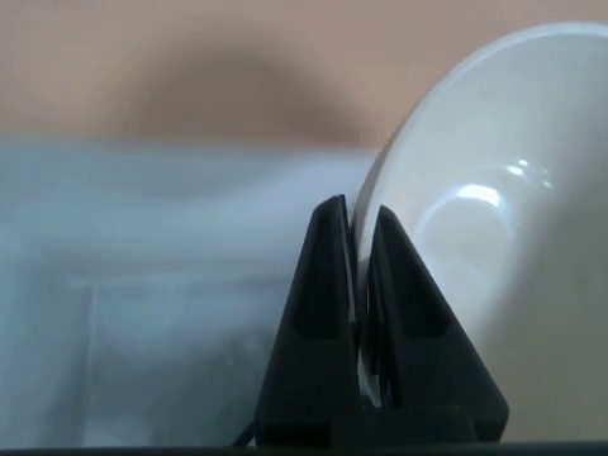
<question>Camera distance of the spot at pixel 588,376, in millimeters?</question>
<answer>153mm</answer>
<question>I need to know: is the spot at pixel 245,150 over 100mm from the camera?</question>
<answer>yes</answer>
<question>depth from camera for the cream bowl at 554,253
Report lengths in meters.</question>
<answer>0.170m</answer>
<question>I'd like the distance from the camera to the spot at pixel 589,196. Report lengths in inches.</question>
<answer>6.4in</answer>
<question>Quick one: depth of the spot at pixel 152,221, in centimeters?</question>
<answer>32.1cm</answer>
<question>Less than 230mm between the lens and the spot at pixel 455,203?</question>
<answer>yes</answer>
